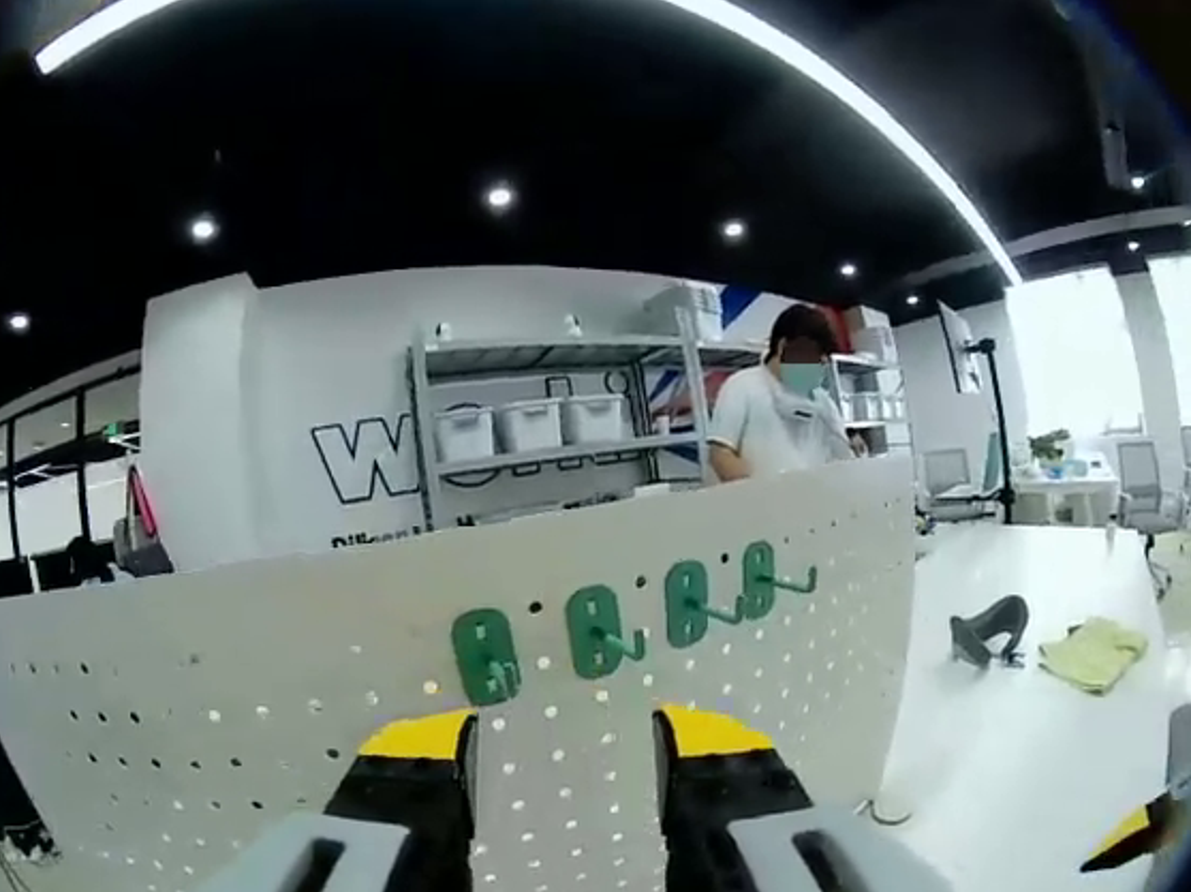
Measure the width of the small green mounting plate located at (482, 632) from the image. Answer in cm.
2.5 cm
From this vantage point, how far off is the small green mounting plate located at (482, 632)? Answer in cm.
18.1 cm
